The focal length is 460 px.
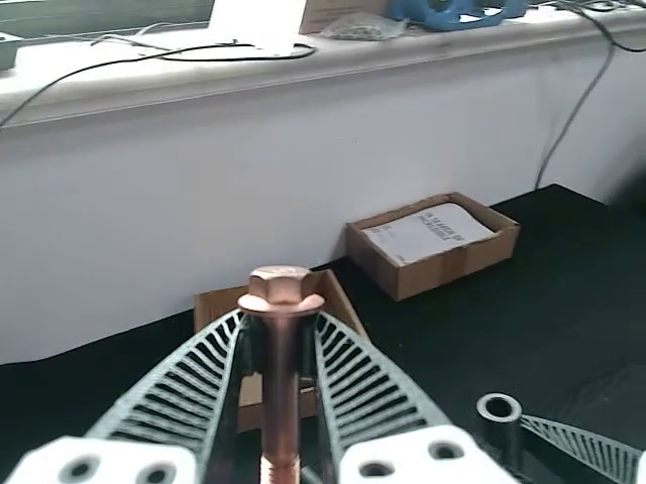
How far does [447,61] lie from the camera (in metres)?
0.566

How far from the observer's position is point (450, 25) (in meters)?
0.534

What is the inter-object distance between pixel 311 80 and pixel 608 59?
0.570 metres

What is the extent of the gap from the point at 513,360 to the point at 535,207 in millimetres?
384

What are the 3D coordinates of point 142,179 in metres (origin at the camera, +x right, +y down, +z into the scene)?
(-0.162, -0.053, 0.430)

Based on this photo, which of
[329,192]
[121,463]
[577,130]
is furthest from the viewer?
[577,130]

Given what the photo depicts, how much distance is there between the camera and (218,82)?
1.350 feet

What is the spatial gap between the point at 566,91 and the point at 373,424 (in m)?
0.789

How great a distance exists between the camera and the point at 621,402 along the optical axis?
0.435 metres

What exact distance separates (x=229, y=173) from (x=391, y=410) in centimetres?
41.4

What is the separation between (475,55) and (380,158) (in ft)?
0.592

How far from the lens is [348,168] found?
55.9 centimetres

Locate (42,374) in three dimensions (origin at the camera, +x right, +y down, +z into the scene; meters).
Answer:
(-0.263, 0.133, 0.443)

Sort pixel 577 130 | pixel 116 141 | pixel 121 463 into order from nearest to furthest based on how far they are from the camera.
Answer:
1. pixel 121 463
2. pixel 116 141
3. pixel 577 130

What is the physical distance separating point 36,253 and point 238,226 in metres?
0.193

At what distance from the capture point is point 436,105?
23.18 inches

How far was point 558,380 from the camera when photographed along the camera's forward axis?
1.494 ft

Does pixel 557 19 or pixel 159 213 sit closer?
pixel 159 213

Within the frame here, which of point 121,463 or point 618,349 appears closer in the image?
point 121,463

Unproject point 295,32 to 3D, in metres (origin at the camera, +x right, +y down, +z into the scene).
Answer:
(-0.019, -0.196, 0.441)

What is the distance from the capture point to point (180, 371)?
0.098 meters

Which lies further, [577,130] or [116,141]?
[577,130]

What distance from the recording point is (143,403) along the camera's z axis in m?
0.088
